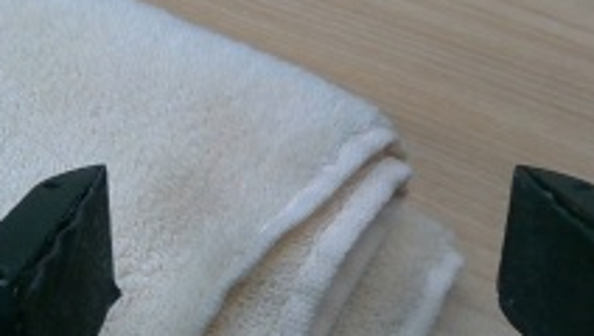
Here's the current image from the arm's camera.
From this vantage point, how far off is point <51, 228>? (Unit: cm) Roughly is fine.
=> From the lens, point <51, 228> is about 7 centimetres away.
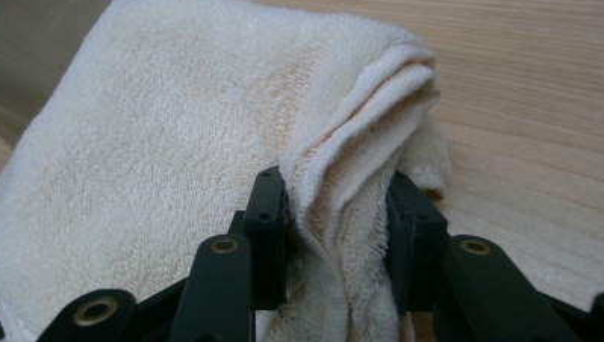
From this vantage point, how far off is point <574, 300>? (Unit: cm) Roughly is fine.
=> From the lens, point <574, 300> is about 9 centimetres away.
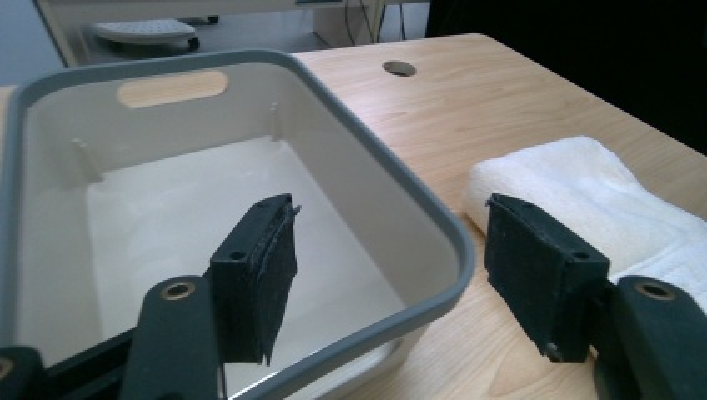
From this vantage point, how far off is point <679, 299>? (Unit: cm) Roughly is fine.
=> From the lens, point <679, 299> is about 6 centimetres away.
